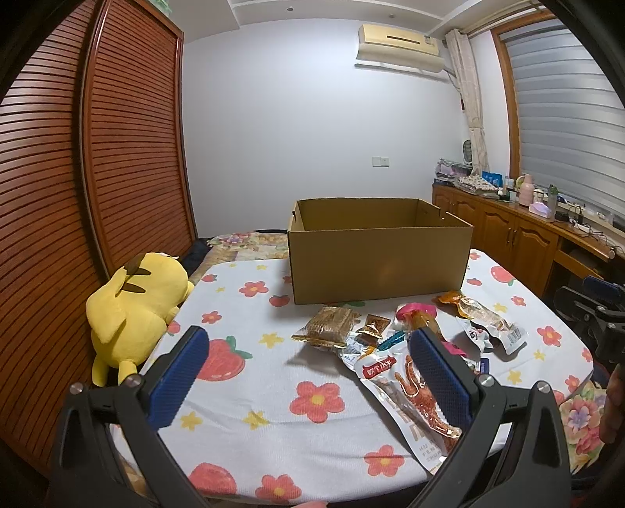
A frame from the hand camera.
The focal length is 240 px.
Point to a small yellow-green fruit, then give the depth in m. small yellow-green fruit not visible
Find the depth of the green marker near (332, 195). not in the image
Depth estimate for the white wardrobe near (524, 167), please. not in this picture
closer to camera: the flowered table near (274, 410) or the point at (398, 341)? the flowered table near (274, 410)
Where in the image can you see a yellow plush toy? (135, 309)
